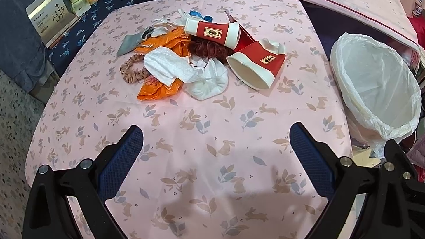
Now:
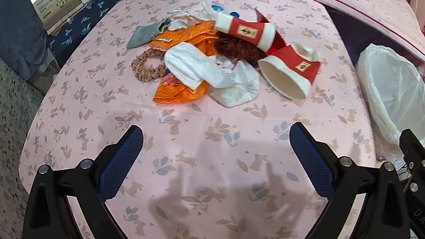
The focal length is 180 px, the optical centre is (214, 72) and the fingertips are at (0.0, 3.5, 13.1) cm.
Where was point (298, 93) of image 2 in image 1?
[261, 84]
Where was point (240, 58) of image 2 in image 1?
[211, 57]
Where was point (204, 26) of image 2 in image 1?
[178, 31]
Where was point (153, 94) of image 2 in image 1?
[138, 93]
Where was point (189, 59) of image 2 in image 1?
[163, 60]
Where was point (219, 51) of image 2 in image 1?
[193, 52]
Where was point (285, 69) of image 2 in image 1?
[249, 63]
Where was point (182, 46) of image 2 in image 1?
[159, 50]
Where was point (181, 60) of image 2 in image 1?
[157, 62]
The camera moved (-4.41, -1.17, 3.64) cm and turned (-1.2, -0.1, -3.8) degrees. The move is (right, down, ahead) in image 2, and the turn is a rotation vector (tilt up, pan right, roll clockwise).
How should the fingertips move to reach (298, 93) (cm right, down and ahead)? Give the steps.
Match in image 1: (261, 84)
Lens distortion: too large to triangulate
Depth by eye: about 22.5 cm
Right of the camera: about 11.3 cm
Down from the camera: about 2.9 cm
Offset = (right, down, depth) - fingertips = (11.3, 2.9, 22.5) - (0.0, 3.5, 13.1) = (11.3, -0.6, 9.4) cm
If I closed now, would that point be between the fingertips? no
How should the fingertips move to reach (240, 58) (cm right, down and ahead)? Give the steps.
Match in image 1: (211, 57)
Lens distortion: small
With the camera's turn undone = (211, 57) rotated by (1.2, 0.1, 3.8) degrees = (212, 53)
Shift in x = 212 - 240 = -28 px
Pixels from centre = 212 - 214 = -2 px
Depth = (focal length * move right - pixels from centre * move ahead) / shift = (180 * (-4.41) - (-2) * 3.64) / (-28) = (-793.8 - (-7.28)) / (-28) = -786.52 / (-28) = 28.1 cm
Right of the camera = (x - centre x) * depth / focal length = (240 - 214) * 28.1 / 180 = 4.1 cm
Down from the camera = (y - centre y) * depth / focal length = (58 - 72) * 28.1 / 180 = -2.2 cm
Offset = (right, down, depth) - fingertips = (4.1, -2.2, 28.1) - (0.0, 3.5, 13.1) = (4.1, -5.7, 15.0) cm
If I closed now, would that point be between the fingertips? no
